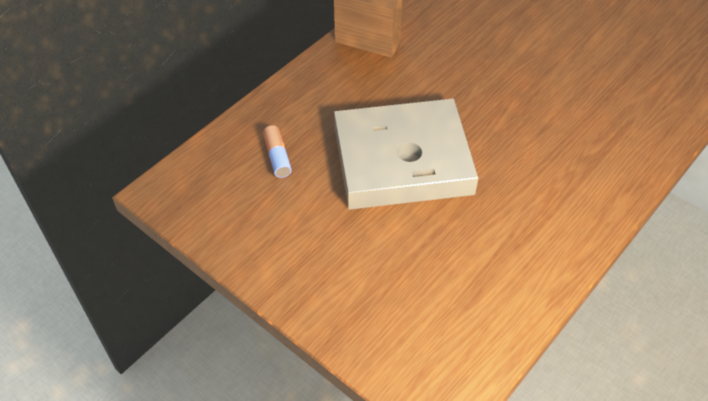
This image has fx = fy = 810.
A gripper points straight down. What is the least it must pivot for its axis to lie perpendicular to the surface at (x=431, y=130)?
0°
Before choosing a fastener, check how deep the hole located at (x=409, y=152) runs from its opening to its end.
2.0 centimeters
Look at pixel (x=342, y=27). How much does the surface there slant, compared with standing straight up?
0°
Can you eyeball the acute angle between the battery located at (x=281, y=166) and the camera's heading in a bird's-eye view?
15°
